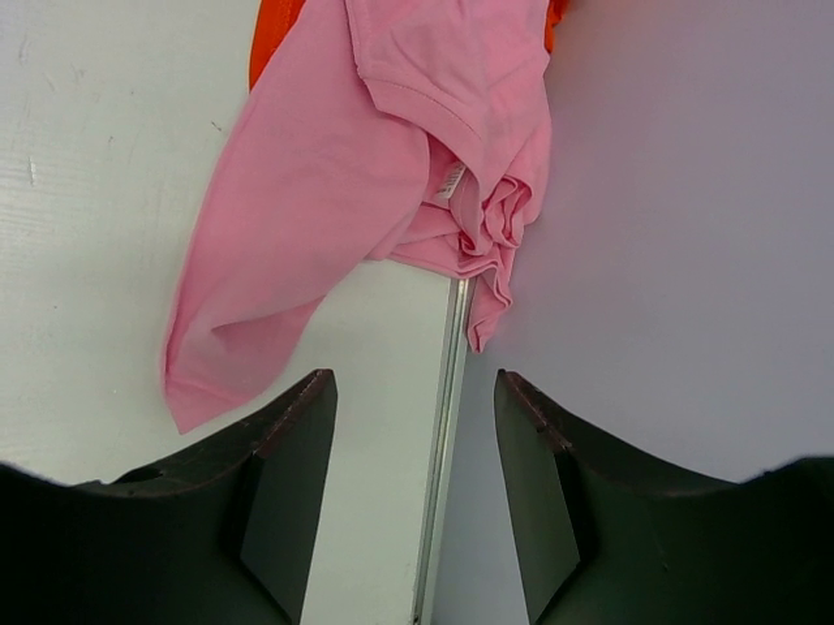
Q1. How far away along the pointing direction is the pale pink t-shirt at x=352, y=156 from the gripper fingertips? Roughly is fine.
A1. 0.19 m

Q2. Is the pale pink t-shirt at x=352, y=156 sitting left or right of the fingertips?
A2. left

